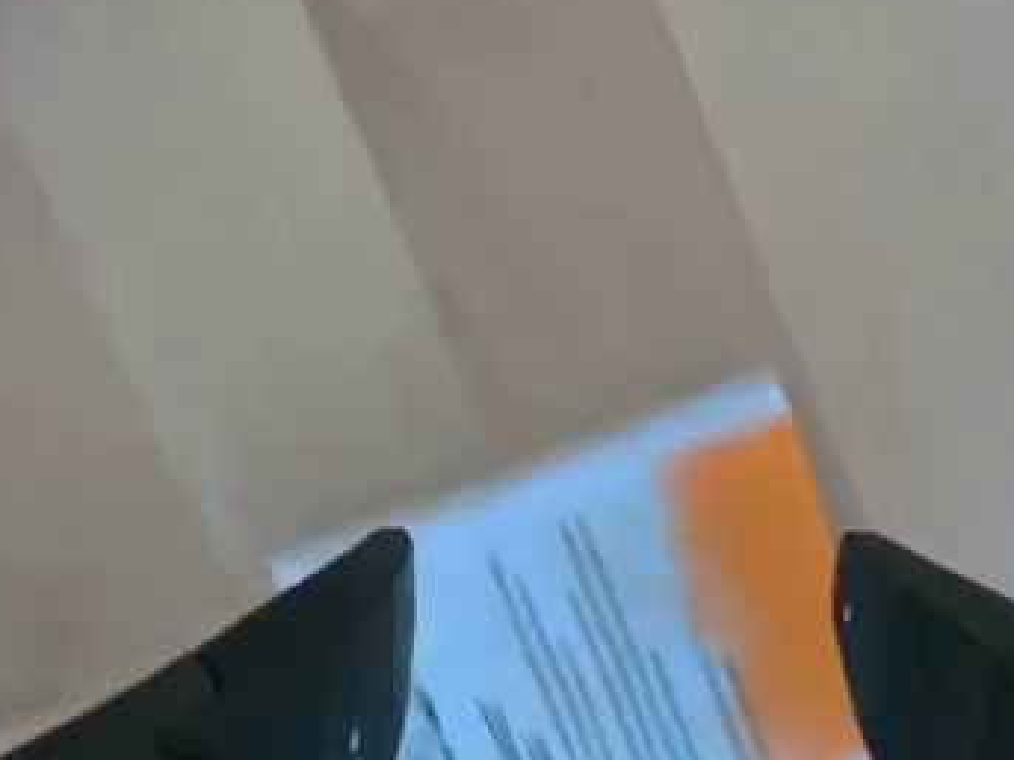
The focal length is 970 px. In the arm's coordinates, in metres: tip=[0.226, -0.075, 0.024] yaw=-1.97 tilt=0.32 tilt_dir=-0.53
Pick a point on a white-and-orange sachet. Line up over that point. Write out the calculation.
White-and-orange sachet: at (604, 649)
Where the gripper would land: (591, 558)
Offset right in the image ≈ 0.002 m
Offset up in the image ≈ -0.014 m
Image right, in the arm's axes = (cos(yaw), sin(yaw)) = (cos(-1.97), sin(-1.97)) = (-0.389, -0.921)
Image up, in the arm's axes = (-sin(yaw), cos(yaw)) = (0.921, -0.389)
Move = offset right * image right + offset up * image up = 0.002 * (-0.389, -0.921) + (-0.014) * (0.921, -0.389) = (-0.014, 0.004) m
New position = tip + move = (0.226, -0.075) + (-0.014, 0.004) = (0.212, -0.071) m
Length of the move = sqrt((-0.014)^2 + 0.004^2) = 0.015 m
Lined up already (within 0.02 m)? 0.015 < 0.02, so yes
